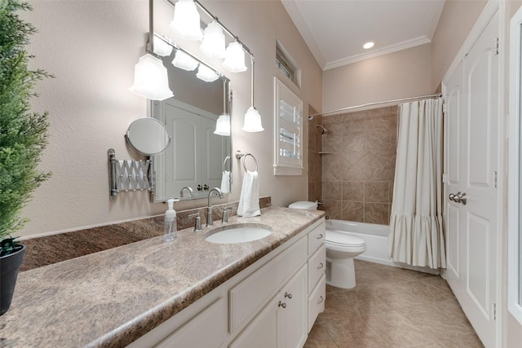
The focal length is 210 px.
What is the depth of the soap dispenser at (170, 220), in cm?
91.7
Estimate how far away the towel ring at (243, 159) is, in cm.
151.8
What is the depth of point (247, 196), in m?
1.42
